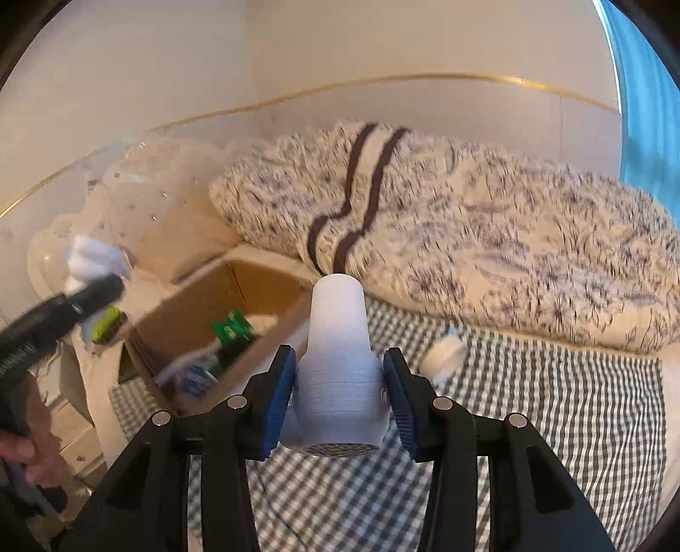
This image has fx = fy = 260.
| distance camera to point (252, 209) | 0.75 meters |
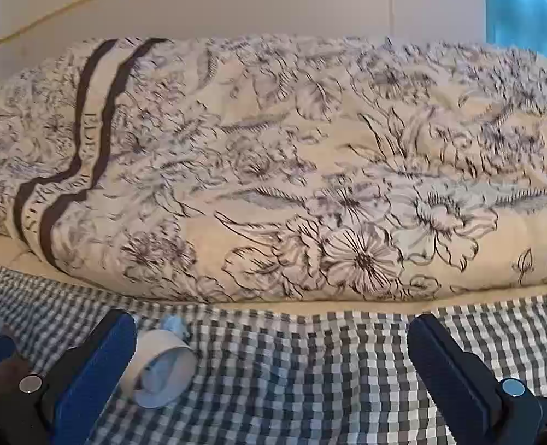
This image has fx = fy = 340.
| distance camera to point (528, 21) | 0.75 meters |
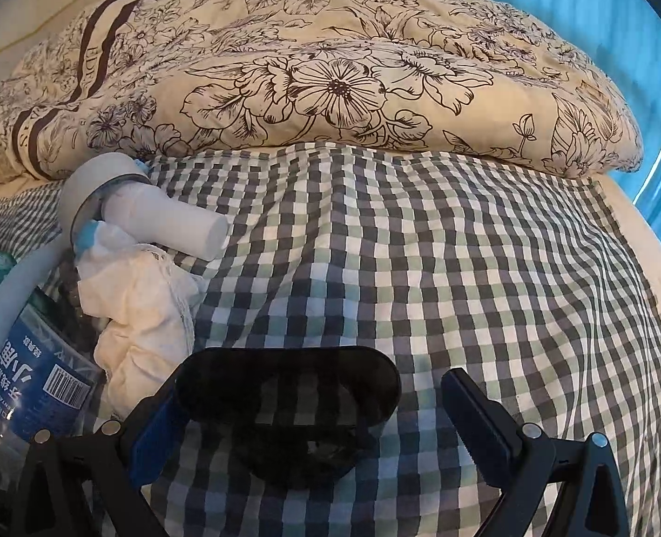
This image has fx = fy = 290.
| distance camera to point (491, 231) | 0.18 meters |
